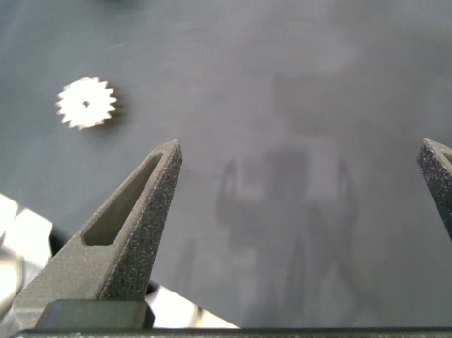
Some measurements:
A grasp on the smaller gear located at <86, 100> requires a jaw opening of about 0.041 metres.
